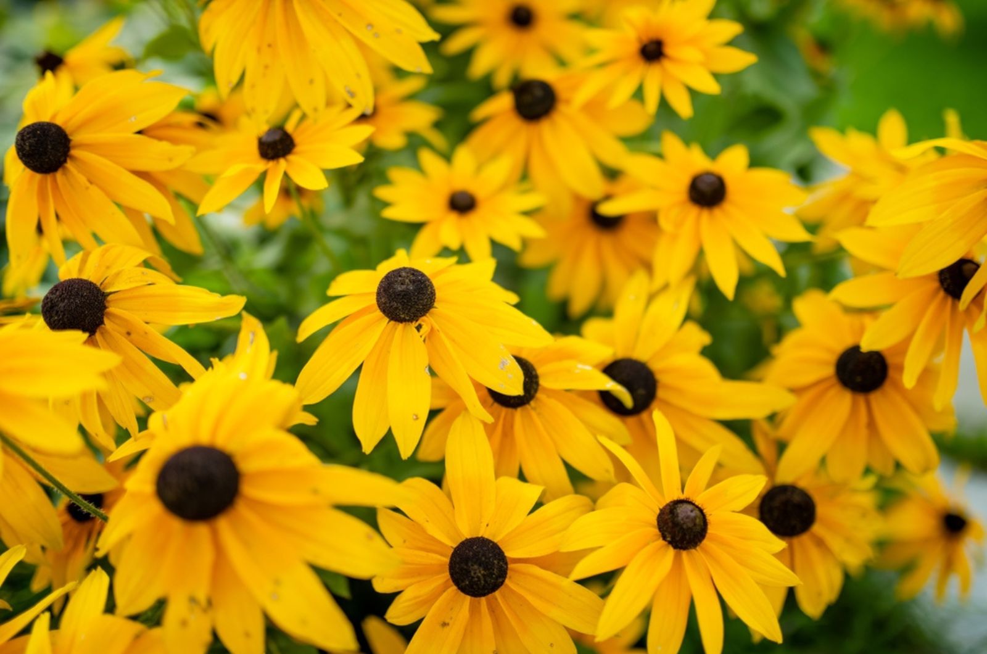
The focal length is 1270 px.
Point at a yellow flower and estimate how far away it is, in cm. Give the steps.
Pixel: (416, 343)
Edges: (299, 374), (524, 315)
Size in pixels = √((524 − 299)² + (374 − 315)²) = 233 px
Actual size ≈ 6.3 cm
Depth = focal length × actual size ÷ size in pixels = 1270 × 6.3 ÷ 233 = 34.3 cm
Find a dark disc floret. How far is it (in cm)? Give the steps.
Pixel: (198, 482)
Edges: (158, 492), (239, 472)
Size in pixels = √((239 − 158)² + (492 − 472)²) = 83 px
Actual size ≈ 1.8 cm
Depth = focal length × actual size ÷ size in pixels = 1270 × 1.8 ÷ 83 = 27.5 cm
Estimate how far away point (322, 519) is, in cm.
27.5
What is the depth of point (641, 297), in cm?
40.3
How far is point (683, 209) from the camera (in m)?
0.421
